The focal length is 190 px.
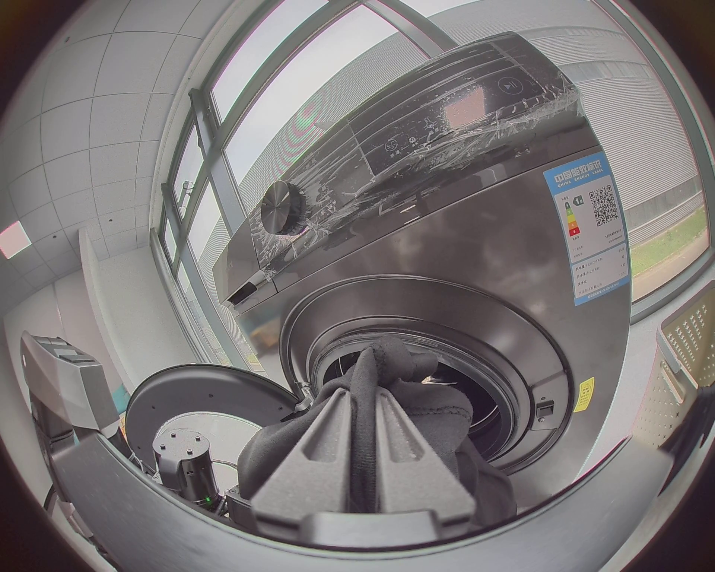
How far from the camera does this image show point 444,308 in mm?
168

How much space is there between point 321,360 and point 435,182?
26.4 cm

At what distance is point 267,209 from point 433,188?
0.582ft

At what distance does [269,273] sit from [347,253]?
125 mm

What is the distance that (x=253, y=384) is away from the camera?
0.30m

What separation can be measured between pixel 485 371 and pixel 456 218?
0.16m

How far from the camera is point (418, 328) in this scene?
0.624ft

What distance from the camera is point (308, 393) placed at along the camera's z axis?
0.34 m

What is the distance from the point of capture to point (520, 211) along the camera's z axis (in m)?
0.11

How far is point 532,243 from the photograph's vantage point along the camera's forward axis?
11.2 centimetres

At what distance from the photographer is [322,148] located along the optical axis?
6.49 inches

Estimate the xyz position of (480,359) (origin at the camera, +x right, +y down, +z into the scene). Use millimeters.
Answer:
(124, 76, 169)

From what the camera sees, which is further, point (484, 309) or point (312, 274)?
point (312, 274)

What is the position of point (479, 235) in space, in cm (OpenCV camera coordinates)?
(9.2, -3.7, 12.9)

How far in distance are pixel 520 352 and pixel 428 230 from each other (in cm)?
14.7

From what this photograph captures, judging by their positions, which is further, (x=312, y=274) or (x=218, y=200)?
(x=218, y=200)

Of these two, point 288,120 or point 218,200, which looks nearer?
point 288,120

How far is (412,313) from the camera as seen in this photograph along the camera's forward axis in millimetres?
186

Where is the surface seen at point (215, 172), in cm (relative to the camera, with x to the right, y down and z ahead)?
(-106.7, -83.5, 111.3)

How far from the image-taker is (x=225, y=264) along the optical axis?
0.31m

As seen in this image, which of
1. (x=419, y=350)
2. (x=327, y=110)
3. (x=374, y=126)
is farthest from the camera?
(x=327, y=110)

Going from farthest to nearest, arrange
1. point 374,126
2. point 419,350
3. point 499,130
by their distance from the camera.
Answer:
point 419,350
point 374,126
point 499,130

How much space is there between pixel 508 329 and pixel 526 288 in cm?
4.2
